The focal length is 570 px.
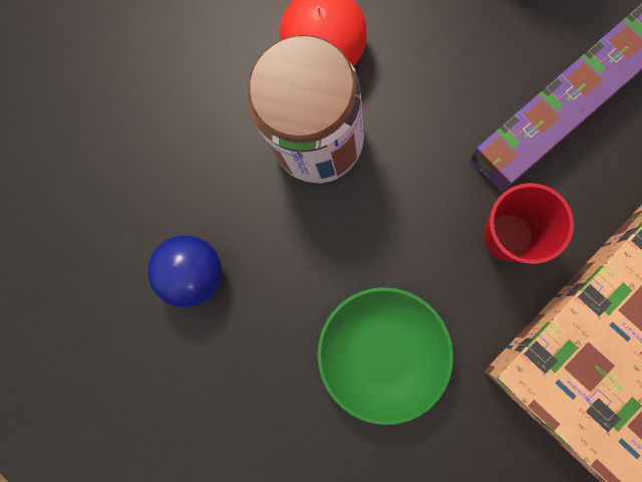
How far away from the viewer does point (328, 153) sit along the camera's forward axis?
1.534 feet

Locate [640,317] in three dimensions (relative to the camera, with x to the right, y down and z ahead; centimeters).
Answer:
(25.9, 6.2, 46.4)

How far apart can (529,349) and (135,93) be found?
454 mm

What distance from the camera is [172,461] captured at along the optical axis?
544 millimetres

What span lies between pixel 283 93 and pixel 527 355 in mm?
287

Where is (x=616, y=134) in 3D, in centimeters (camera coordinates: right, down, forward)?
(28.1, -10.1, 54.4)

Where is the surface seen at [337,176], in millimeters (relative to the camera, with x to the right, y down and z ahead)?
(16, -62, 549)

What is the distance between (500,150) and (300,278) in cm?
21.9

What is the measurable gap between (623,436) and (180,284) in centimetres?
38.4

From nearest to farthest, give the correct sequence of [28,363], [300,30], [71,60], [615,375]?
[615,375] → [300,30] → [28,363] → [71,60]

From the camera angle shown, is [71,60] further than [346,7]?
Yes

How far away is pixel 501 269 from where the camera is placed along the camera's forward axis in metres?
0.538

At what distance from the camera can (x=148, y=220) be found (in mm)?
576

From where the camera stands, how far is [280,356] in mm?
547

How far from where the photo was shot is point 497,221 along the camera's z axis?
0.540 meters

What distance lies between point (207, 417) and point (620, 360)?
14.45 inches

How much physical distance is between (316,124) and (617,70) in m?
0.288

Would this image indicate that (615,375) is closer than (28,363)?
Yes

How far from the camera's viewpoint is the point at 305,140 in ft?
1.420

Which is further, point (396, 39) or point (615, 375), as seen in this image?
point (396, 39)

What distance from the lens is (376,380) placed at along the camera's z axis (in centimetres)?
53.2

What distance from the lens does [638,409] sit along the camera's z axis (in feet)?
1.495

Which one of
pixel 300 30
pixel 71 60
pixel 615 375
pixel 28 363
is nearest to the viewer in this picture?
pixel 615 375
